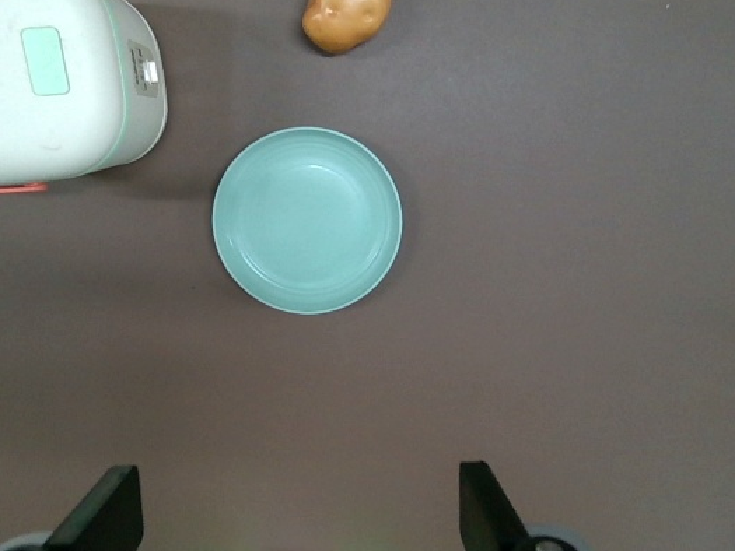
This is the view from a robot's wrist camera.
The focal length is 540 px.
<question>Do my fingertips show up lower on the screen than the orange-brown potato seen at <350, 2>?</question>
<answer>yes</answer>
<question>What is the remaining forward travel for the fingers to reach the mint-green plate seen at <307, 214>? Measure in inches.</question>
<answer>around 17.0 inches</answer>
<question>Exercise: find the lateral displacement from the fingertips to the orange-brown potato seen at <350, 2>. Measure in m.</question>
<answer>0.018 meters to the right</answer>
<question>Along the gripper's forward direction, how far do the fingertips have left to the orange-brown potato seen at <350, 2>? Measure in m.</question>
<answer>around 0.359 meters</answer>
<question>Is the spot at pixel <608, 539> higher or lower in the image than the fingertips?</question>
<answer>lower</answer>
